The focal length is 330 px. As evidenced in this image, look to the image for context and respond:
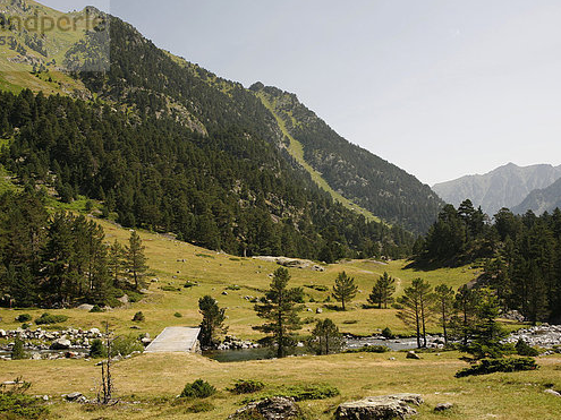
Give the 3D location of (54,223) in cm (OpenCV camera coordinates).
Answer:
(-4642, 290, 6727)

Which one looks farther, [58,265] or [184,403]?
[58,265]

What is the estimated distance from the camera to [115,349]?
138 ft

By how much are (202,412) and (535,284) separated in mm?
88141

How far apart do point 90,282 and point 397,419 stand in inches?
2795

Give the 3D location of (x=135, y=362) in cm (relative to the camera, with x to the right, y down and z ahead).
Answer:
(-1654, 1748, 3708)

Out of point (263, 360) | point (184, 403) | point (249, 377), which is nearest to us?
point (184, 403)

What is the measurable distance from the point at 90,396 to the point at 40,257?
5385 cm

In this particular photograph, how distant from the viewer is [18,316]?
2134 inches

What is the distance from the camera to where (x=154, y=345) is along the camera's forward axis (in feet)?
148

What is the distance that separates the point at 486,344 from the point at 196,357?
3414 cm

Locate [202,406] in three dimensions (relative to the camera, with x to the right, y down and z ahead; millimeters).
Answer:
(-5149, 12995, 21391)

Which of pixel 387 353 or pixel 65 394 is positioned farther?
pixel 387 353

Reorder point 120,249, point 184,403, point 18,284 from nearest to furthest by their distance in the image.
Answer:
point 184,403 < point 18,284 < point 120,249

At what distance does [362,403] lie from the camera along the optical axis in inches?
684

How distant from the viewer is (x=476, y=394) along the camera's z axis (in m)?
21.0

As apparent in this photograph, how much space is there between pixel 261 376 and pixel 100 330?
36.0 meters

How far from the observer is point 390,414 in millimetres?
16579

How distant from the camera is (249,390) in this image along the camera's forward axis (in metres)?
25.7

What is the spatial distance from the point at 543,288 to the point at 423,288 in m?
42.6

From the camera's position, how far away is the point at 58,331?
169 ft

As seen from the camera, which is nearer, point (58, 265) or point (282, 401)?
point (282, 401)

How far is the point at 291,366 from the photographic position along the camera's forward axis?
3823 cm
